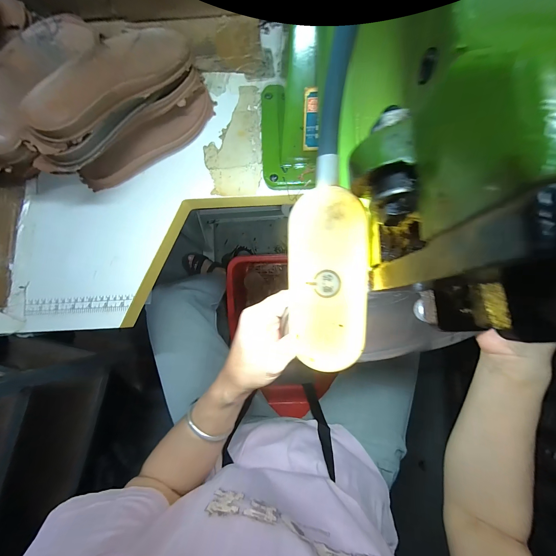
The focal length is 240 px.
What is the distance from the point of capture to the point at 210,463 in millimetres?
301

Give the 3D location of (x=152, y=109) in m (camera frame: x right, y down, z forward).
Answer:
(-0.196, -0.262, 0.379)

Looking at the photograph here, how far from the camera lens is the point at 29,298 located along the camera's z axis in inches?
14.82

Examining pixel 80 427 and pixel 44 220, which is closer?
pixel 44 220

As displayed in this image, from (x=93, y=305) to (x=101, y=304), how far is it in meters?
0.012

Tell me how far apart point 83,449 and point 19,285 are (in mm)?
570

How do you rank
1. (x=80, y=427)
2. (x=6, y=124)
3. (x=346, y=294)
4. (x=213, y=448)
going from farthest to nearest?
(x=80, y=427), (x=6, y=124), (x=213, y=448), (x=346, y=294)

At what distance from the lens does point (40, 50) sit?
0.362 m

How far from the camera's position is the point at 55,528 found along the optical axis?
0.221 meters

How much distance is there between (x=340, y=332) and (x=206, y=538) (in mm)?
227

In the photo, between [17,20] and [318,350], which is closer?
[318,350]

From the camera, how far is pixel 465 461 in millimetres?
293

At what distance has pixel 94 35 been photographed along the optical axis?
0.385 metres

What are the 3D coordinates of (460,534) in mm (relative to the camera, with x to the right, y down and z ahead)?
(210, 295, 281)

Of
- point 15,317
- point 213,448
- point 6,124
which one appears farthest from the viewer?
point 15,317

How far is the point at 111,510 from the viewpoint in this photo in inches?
9.19

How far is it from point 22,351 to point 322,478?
898 mm

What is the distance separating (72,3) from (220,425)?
2.327 ft

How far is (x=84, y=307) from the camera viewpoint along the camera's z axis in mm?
380

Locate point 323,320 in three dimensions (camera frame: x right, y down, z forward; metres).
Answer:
(0.020, 0.019, 0.109)

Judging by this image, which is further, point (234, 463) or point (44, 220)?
point (44, 220)

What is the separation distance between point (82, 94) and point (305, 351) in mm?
466

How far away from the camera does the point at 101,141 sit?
13.83 inches
